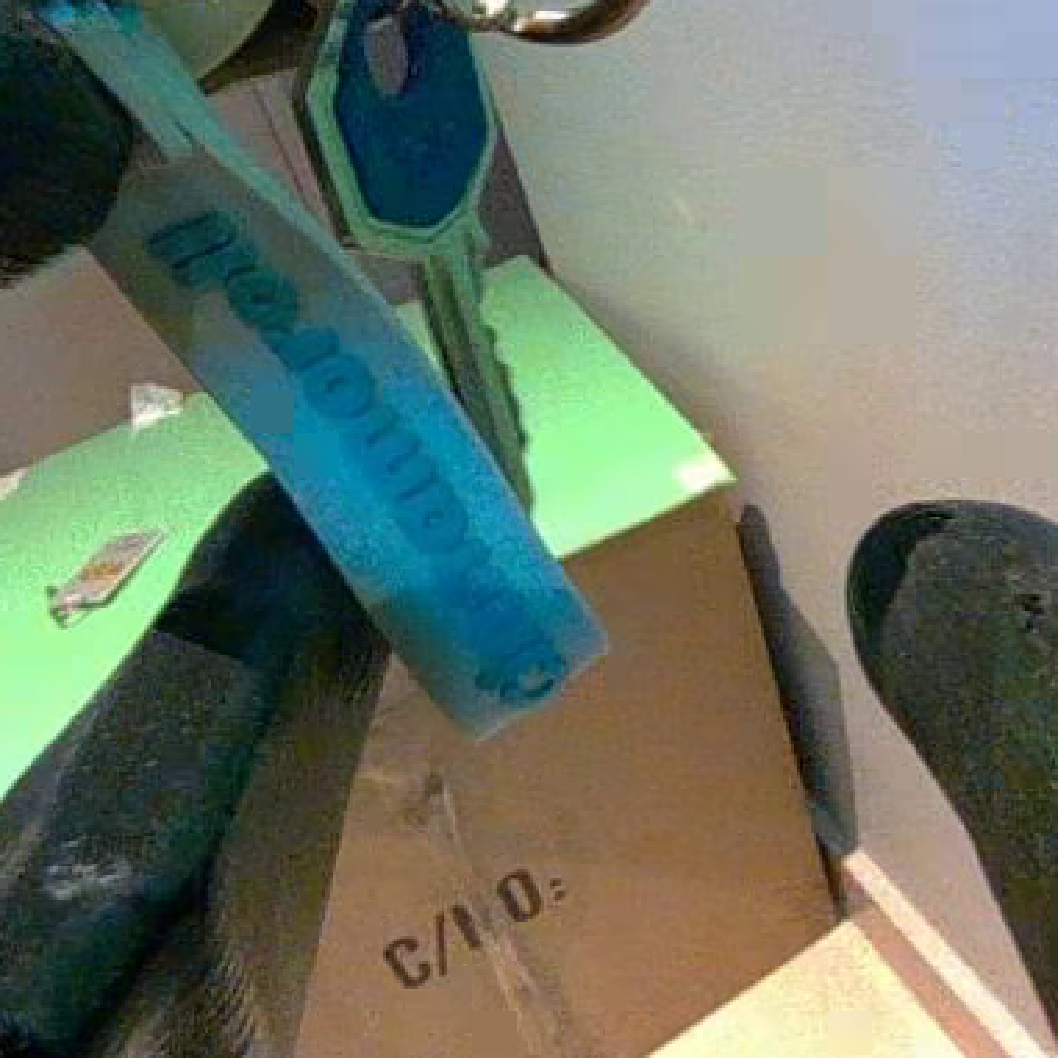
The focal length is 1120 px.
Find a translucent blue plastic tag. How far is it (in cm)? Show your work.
Location: (237, 276)
Edges: (223, 408), (376, 292)
Apparent size = √((376 − 223)² + (408 − 292)²) = 192 px
True size ≈ 1.3 cm
Distance from the camera = focal length × true size ÷ apparent size = 1120 × 1.3 ÷ 192 = 7.6 cm
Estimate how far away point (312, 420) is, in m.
0.074
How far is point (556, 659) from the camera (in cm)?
8.4
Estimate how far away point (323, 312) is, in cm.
7.3
